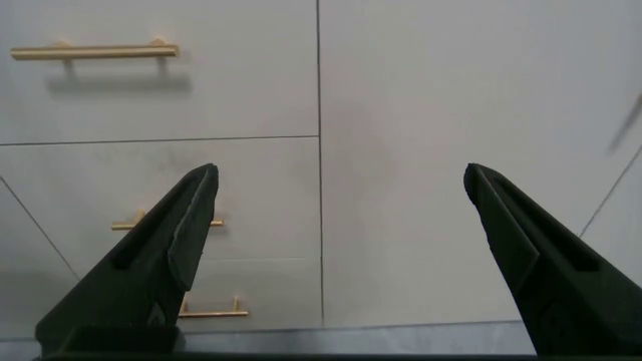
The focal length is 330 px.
Of point 621,235 and point 287,134, the one sitting further away is point 621,235.
The segment joining point 287,134 and point 639,89 has a length of 0.426 m.
The depth of point 639,89 is 0.389 m.
In this photo, of point 322,51 and point 613,143, the one closer to the camera is point 322,51.
From where the picture was taken, point 480,111 is about 0.400 m away.
In the real scene, point 508,86 and point 480,111 are separated by 0.039 m, point to point.
The z-distance from the camera to point 508,86 is 0.380 m.
